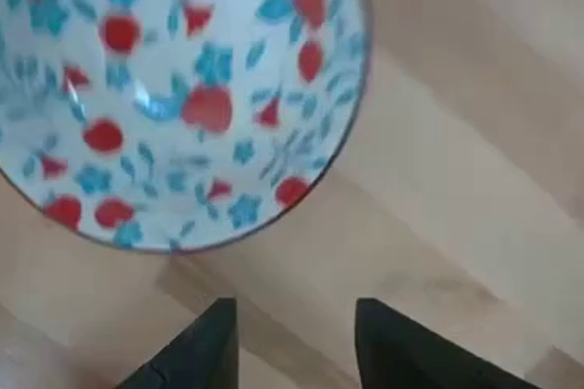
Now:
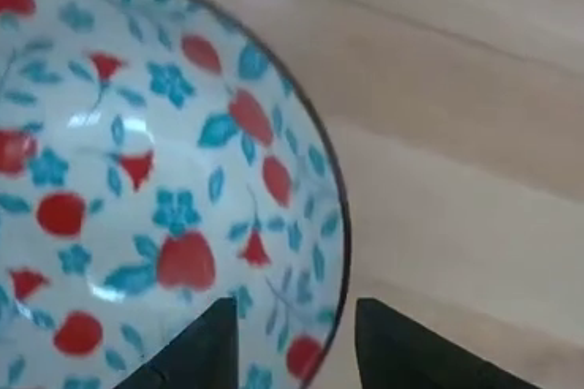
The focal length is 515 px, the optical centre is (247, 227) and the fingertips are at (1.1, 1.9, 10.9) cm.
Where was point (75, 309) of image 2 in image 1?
[105, 115]
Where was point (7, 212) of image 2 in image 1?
[77, 13]
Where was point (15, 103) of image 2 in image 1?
out of view
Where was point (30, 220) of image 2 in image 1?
[93, 28]
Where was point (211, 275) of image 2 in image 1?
[225, 126]
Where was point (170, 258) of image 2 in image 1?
[195, 102]
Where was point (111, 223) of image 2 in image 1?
[157, 56]
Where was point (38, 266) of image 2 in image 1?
[87, 69]
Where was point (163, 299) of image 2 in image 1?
[180, 132]
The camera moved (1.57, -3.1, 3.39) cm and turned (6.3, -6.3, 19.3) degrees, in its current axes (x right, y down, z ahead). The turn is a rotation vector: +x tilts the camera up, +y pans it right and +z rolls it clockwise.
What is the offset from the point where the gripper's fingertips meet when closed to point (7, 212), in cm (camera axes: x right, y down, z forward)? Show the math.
Same point in image 1: (77, 13)
Lens distortion: small
With the camera's turn undone = (77, 13) rotated by (-6.3, 6.3, -19.3) degrees = (94, 136)
Shift in x = 94 - 7 = 87 px
Pixels from centre = 94 - 247 = -153 px
Depth = (focal length × move right - pixels from centre × move ahead) / shift = (515 × 1.57 - (-153) × 3.39) / 87 = (808.55 - (-518.67)) / 87 = 1327.22 / 87 = 15.3 cm
Right of the camera = (x - centre x) × depth / focal length = (7 - 247) × 15.3 / 515 = -7.1 cm
Down from the camera = (y - centre y) × depth / focal length = (212 - 227) × 15.3 / 515 = -0.4 cm
Offset = (right, down, depth) - fingertips = (-7.1, -0.4, 15.3) - (1.1, 1.9, 10.9) = (-8.2, -2.3, 4.4) cm
Between the fingers? no
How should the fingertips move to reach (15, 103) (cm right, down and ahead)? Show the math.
Same point in image 1: out of view, so can't triangulate
Depth ≈ 13.4 cm
Right of the camera = (x - centre x) × depth / focal length = (15 - 247) × 13.4 / 515 = -6.0 cm
Down from the camera = (y - centre y) × depth / focal length = (103 - 227) × 13.4 / 515 = -3.2 cm
Offset = (right, down, depth) - fingertips = (-6.0, -3.2, 13.4) - (1.1, 1.9, 10.9) = (-7.1, -5.1, 2.5) cm
Between the fingers? no
